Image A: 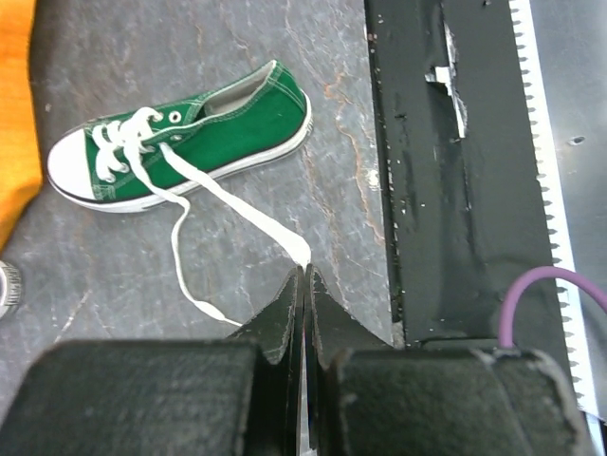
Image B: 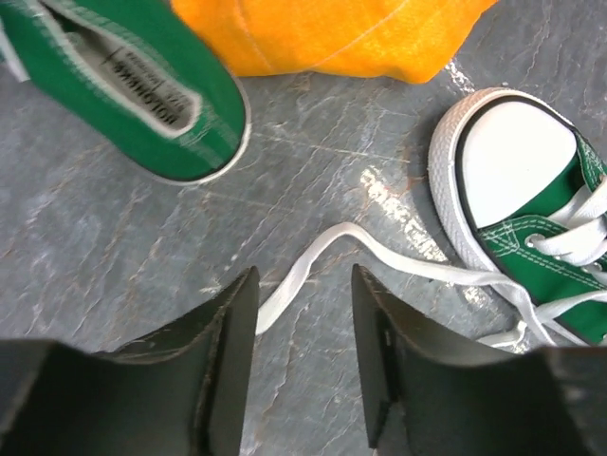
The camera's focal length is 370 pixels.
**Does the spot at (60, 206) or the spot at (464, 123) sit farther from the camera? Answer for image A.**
The spot at (60, 206).

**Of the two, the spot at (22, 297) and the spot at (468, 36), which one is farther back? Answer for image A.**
The spot at (22, 297).

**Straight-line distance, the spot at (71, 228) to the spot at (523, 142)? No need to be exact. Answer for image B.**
9 inches.

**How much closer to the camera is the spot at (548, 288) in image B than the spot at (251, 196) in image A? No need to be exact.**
5 inches.

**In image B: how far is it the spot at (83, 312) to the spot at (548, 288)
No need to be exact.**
10 inches.

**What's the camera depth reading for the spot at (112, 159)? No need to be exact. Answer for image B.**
8 inches.

